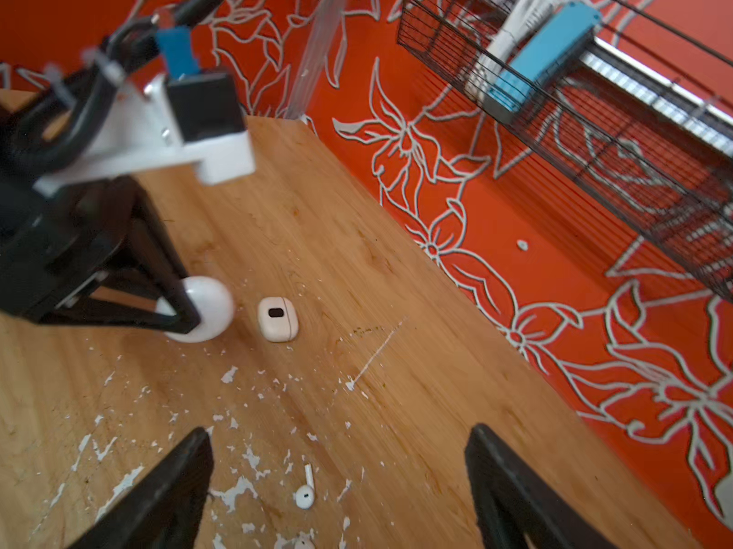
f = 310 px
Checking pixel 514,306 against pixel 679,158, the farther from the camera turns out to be pixel 514,306.
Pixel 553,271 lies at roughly 0.585 m from the camera.
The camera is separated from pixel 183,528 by 0.077 m.
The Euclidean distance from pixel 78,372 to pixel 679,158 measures 0.726 m.
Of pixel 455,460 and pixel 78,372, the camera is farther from pixel 455,460.
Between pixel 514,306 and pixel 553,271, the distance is 0.094 m.
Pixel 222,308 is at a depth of 0.210 m.
